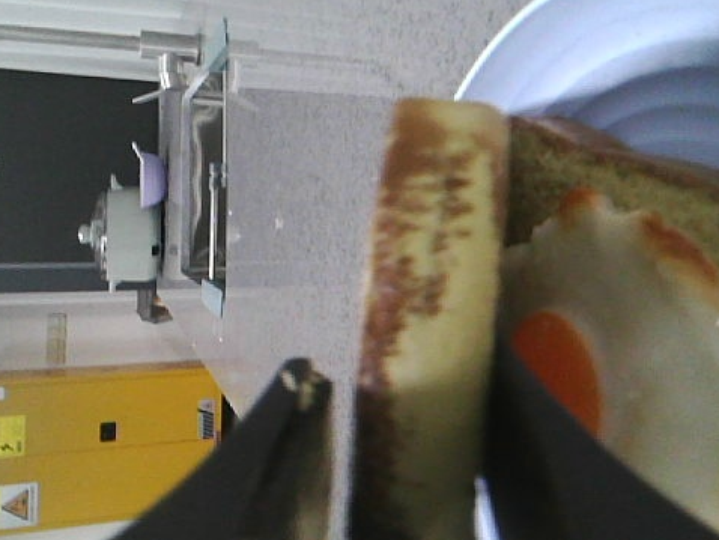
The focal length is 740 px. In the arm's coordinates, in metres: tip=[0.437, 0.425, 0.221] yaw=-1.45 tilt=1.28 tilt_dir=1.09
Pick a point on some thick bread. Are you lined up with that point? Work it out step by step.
Thick bread: pixel (438, 218)
Going straight down, the gripper lands at: (635, 403)
Error right in the picture ≈ 0.020 m (as if seen from straight overhead; perspective puts the point's pixel left of the landing spot)
Error up in the picture ≈ 0.027 m
Picture right, in the arm's axes = (cos(yaw), sin(yaw)) = (cos(-1.45), sin(-1.45)) = (0.121, -0.993)
Picture up, in the arm's axes = (-sin(yaw), cos(yaw)) = (0.993, 0.121)
Move = error right · picture right + error up · picture up = 0.020 · (0.121, -0.993) + 0.027 · (0.993, 0.121) = (0.029, -0.017) m
Goal = tip + move = (0.437, 0.425) + (0.029, -0.017) = (0.466, 0.408) m
Distance to move = √(0.029² + (-0.017)²) = 0.034 m
Lined up (within 0.02 m)? 0.034 ≥ 0.02, so no
